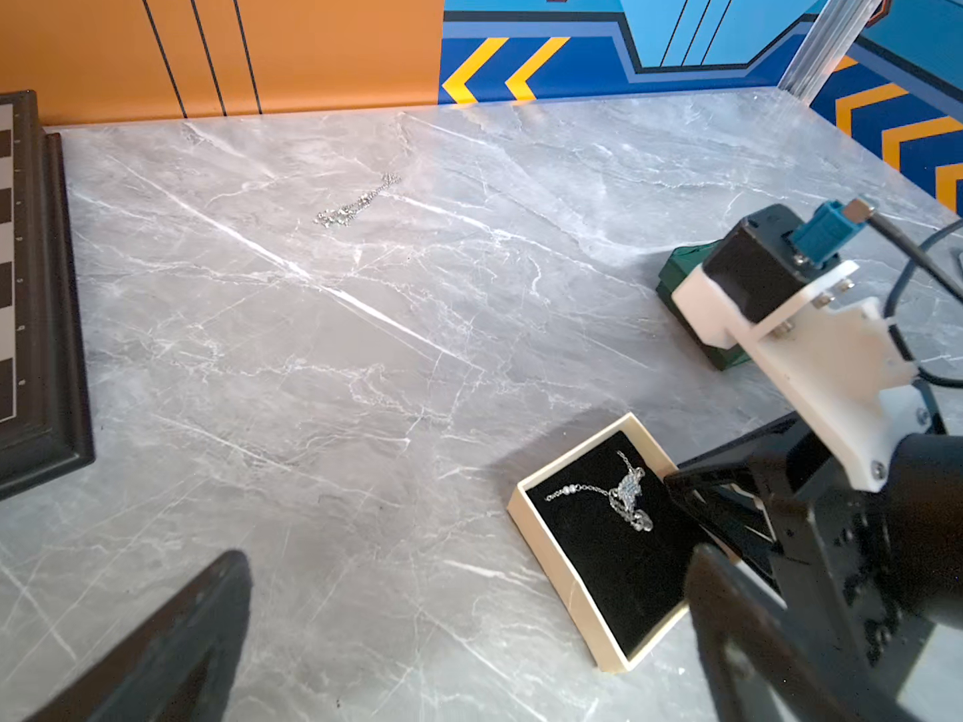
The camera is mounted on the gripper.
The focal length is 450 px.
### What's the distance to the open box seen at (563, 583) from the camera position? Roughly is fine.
22 cm

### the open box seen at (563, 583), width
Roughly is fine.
8 cm

